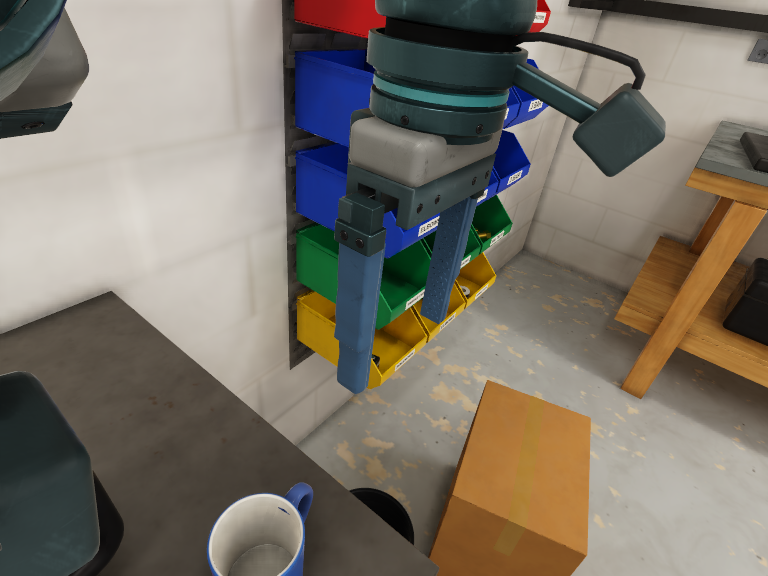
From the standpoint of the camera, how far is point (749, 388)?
6.824 feet

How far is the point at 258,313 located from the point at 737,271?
92.06 inches

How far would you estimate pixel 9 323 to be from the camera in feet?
2.161

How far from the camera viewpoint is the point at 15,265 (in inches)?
24.89

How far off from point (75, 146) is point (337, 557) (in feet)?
2.120

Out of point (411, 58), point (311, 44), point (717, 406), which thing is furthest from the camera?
point (717, 406)

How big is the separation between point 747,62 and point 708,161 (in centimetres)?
92.5

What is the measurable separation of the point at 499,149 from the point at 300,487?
1.182m

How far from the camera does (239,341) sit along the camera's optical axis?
108.9cm

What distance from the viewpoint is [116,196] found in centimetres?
70.3

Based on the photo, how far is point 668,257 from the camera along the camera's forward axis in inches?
87.40

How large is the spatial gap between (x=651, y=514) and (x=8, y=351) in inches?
72.07

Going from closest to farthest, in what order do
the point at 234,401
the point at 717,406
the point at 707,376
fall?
the point at 234,401 < the point at 717,406 < the point at 707,376

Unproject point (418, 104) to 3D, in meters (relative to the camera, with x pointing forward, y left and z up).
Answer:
(0.181, -0.014, 0.076)

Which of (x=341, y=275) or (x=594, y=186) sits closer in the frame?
(x=341, y=275)

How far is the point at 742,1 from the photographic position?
6.158ft

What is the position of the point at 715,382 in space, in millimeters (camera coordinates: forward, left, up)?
(2088, -1579, -450)

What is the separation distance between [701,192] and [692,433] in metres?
1.217

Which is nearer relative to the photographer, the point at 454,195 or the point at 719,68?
the point at 454,195

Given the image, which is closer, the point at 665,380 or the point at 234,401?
the point at 234,401

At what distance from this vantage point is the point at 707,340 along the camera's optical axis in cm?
170.7

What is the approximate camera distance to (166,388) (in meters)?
0.606

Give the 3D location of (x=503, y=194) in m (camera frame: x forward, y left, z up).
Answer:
(2.190, -0.597, 0.467)
